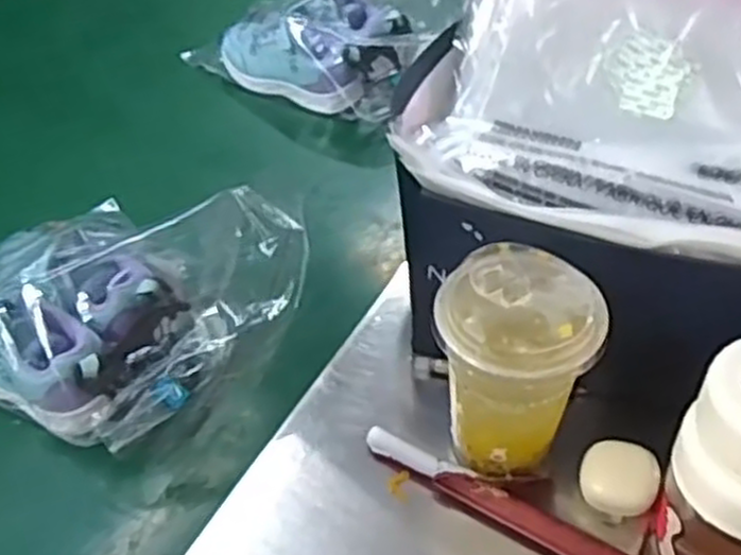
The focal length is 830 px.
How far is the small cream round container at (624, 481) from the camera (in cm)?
52.1
